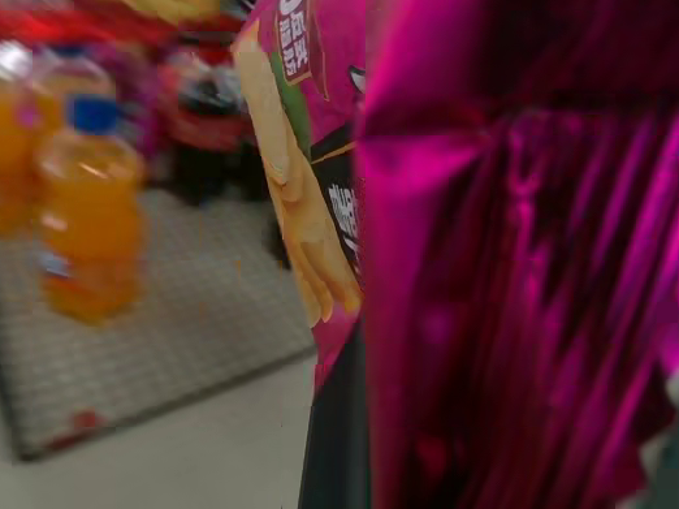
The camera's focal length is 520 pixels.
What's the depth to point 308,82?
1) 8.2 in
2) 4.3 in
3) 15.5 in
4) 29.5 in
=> 2)
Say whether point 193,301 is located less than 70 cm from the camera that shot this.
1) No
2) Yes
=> 2)
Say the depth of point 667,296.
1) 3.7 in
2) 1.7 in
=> 2)
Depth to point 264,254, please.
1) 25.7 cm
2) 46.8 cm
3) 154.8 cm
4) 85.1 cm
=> 2)
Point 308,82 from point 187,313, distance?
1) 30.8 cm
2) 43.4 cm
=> 1)
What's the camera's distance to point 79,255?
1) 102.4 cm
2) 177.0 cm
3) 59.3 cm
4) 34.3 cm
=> 4)
